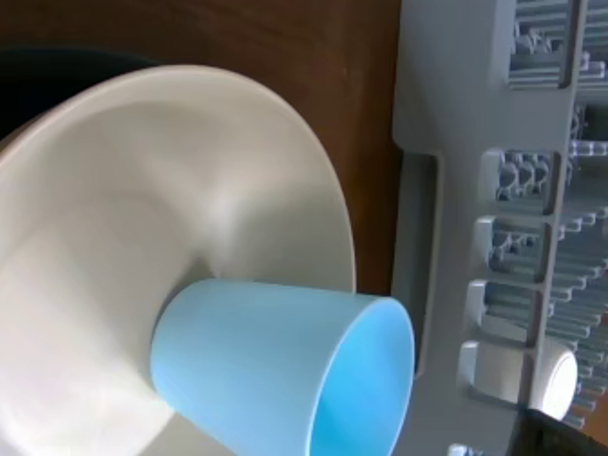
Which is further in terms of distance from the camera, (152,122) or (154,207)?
(154,207)

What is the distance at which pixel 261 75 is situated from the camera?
0.921 ft

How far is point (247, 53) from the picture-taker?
0.27 metres

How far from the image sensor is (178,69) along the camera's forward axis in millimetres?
165

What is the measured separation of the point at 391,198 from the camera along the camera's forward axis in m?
0.41

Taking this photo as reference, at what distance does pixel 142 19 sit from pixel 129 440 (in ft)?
0.56

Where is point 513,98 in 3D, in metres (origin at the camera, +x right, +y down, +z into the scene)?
(0.122, -0.077, 0.368)

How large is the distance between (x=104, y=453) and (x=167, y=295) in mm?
68

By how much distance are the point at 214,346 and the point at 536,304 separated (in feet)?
0.75

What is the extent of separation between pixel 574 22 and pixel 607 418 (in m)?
0.77

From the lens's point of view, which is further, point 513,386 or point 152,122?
point 513,386

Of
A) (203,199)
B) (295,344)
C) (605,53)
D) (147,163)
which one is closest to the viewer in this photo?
(295,344)

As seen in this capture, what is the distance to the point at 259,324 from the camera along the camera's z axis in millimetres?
210

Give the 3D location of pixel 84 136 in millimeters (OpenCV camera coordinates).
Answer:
(-72, -30, 186)

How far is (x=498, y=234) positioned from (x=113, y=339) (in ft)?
0.83

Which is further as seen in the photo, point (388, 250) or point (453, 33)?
point (388, 250)

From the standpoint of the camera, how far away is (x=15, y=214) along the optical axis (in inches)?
6.91

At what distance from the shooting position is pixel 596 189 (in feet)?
2.56

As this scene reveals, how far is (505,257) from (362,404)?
178 mm

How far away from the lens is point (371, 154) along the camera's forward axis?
14.94 inches

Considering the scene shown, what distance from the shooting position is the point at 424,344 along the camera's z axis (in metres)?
0.40

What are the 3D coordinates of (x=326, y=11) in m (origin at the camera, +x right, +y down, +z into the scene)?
(0.011, -0.115, 0.318)

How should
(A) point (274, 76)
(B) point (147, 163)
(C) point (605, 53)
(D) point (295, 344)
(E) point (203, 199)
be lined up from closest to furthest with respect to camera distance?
1. (D) point (295, 344)
2. (B) point (147, 163)
3. (E) point (203, 199)
4. (A) point (274, 76)
5. (C) point (605, 53)
